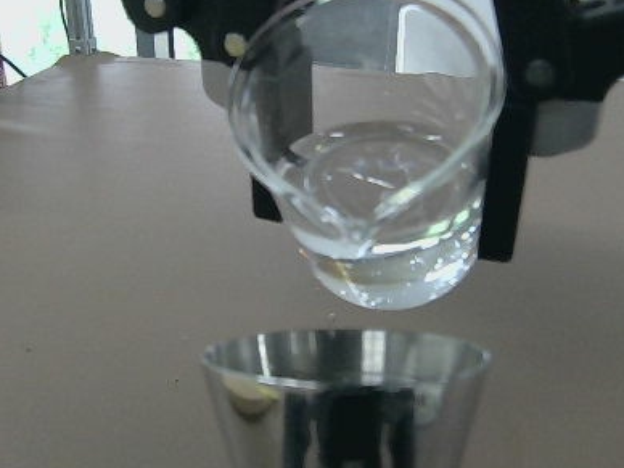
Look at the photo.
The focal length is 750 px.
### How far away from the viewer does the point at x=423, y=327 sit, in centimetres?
46.6

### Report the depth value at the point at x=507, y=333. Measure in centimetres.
46.3

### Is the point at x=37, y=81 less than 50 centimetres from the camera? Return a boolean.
False

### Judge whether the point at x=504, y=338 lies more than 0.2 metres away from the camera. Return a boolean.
True

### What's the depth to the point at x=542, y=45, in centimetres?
14.1

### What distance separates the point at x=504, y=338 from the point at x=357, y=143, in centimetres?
33.2

